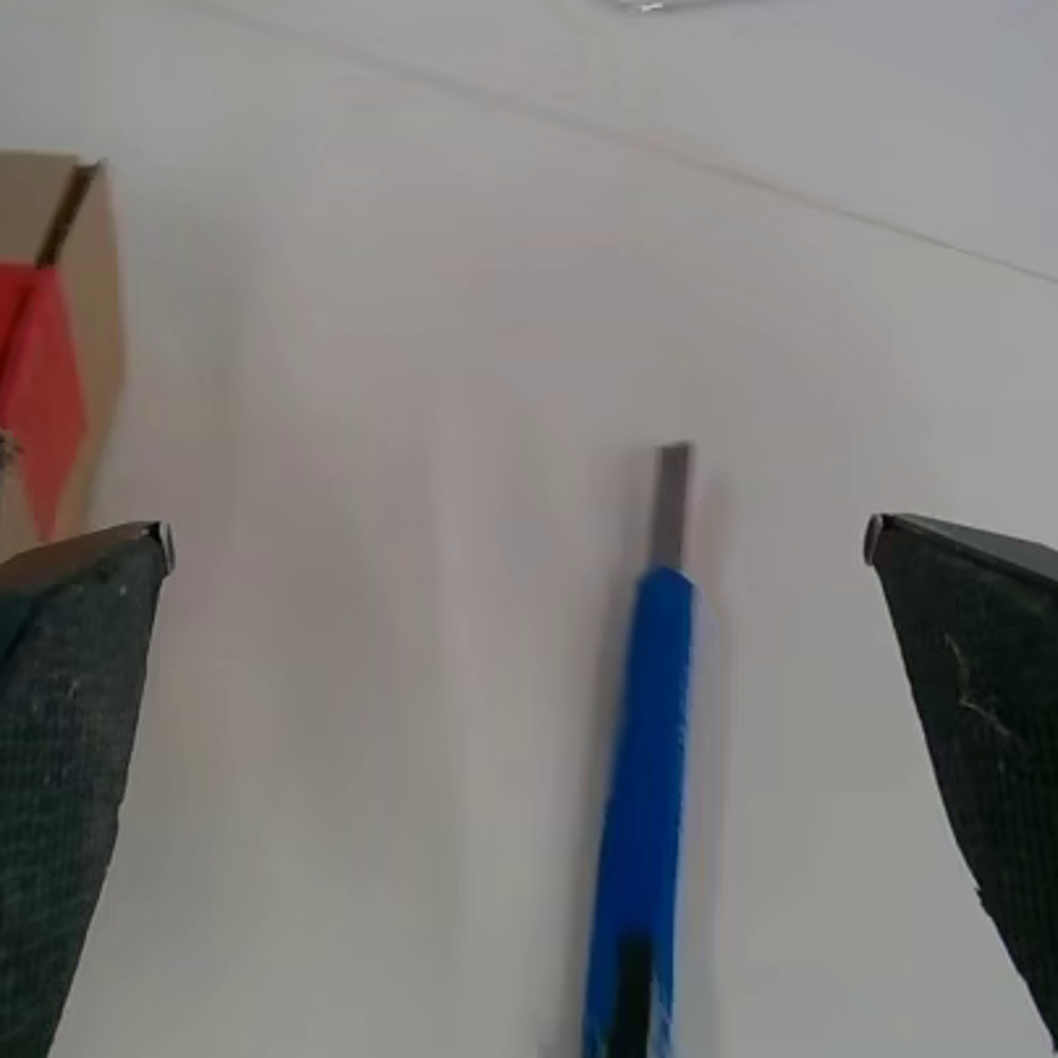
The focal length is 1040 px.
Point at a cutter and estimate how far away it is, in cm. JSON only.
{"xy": [650, 739], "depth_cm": 21.1}
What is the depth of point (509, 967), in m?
0.187
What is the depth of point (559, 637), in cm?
23.9
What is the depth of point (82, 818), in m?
0.078
